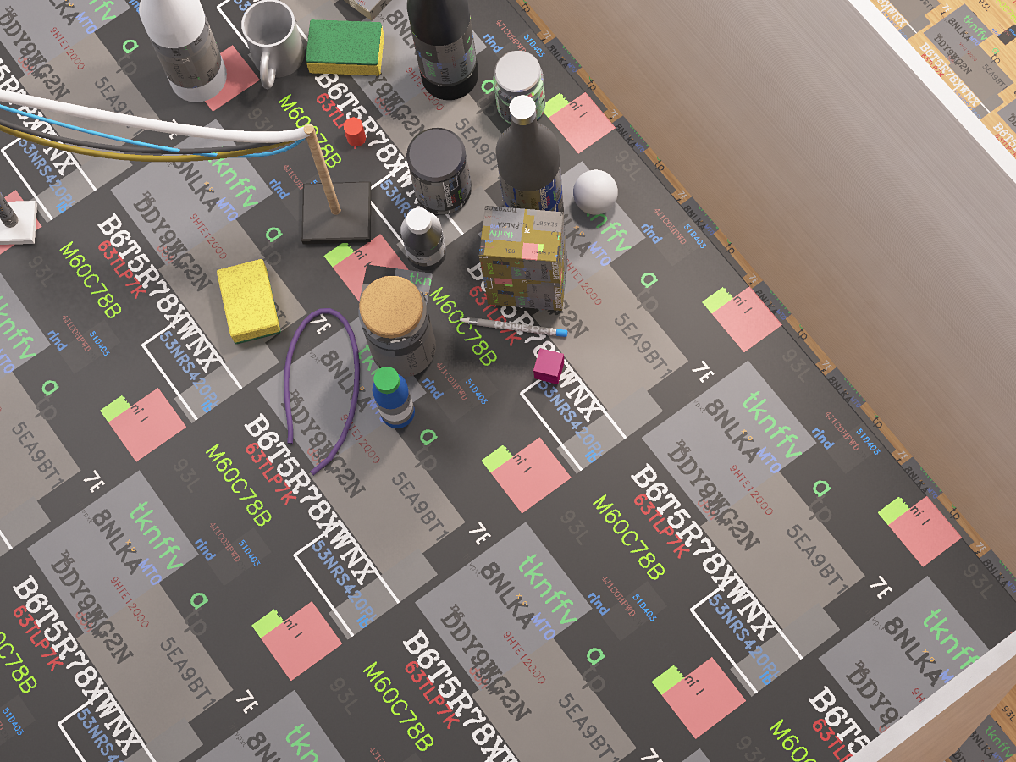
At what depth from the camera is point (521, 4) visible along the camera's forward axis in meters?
3.774

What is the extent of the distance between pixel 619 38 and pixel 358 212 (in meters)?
0.883

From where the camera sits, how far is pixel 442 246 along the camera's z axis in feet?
8.749

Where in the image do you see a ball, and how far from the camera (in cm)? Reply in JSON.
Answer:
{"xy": [595, 192], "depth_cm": 266.2}

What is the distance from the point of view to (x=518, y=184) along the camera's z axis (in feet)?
8.359

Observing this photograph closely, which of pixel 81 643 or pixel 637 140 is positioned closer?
pixel 81 643

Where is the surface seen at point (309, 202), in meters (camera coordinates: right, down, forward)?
(-0.255, -0.229, 2.723)

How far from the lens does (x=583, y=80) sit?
3.718 metres

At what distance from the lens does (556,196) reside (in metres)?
2.621

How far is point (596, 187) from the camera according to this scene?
8.734 ft

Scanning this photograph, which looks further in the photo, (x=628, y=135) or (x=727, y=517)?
(x=628, y=135)

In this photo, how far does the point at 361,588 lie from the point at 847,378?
1.222 meters

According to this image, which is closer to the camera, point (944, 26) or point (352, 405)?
point (352, 405)

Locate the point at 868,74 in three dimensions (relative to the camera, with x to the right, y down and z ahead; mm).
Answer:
(451, -383, 2649)

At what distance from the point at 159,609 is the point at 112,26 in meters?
0.806

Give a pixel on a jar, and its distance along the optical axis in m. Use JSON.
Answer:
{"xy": [518, 81], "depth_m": 2.669}

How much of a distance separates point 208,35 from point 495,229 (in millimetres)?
474

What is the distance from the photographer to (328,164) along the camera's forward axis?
2.756 meters

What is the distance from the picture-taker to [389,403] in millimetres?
2545
